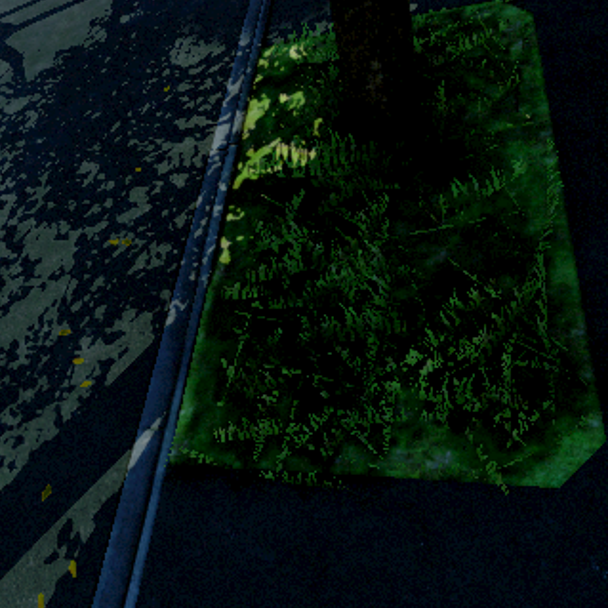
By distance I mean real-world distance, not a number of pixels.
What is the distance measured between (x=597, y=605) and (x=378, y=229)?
107 inches

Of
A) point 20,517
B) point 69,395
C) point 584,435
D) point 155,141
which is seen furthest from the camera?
point 155,141

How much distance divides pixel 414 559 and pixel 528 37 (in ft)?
14.7

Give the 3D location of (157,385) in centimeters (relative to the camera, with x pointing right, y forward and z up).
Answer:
(-115, 477, -61)

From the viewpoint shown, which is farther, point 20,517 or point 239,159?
point 239,159

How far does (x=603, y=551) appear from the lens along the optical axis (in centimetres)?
348

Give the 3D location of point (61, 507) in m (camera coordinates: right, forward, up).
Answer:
(-1.74, 4.44, -1.43)

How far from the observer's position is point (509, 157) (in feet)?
16.0

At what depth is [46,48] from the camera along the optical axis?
7684mm

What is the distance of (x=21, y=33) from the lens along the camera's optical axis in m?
8.07

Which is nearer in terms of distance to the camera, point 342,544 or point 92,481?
point 342,544

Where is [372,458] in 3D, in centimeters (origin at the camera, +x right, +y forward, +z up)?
(41, 403, -94)

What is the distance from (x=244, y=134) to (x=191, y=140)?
59 centimetres

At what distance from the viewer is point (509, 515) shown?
3.67m

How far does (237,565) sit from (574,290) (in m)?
2.79

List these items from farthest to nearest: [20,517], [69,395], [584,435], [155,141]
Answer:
[155,141] → [69,395] → [20,517] → [584,435]

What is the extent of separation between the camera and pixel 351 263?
4.78 metres

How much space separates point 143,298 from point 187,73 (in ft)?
9.71

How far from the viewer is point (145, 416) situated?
4659 millimetres

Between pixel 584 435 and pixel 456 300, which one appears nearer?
pixel 584 435

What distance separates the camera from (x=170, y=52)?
693cm

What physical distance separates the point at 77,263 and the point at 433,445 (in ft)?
11.7

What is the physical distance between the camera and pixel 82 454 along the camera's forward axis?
4614mm
